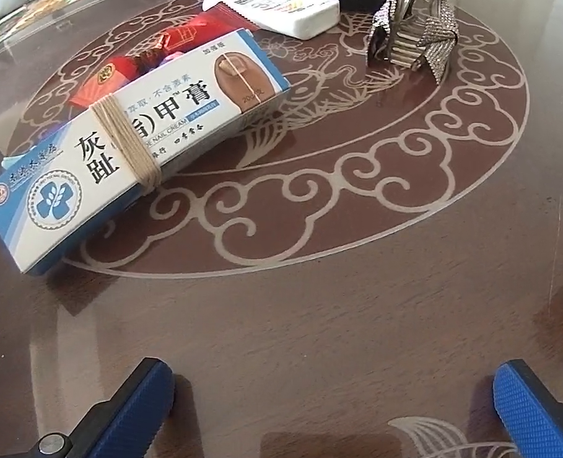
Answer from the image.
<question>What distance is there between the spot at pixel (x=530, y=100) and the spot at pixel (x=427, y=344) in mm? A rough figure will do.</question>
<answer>Approximately 167 millimeters.</answer>
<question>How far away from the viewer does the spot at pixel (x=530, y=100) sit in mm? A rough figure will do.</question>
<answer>Roughly 182 millimeters from the viewpoint.</answer>
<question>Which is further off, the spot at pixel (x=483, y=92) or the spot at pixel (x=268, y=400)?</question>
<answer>I'd go with the spot at pixel (x=483, y=92).</answer>
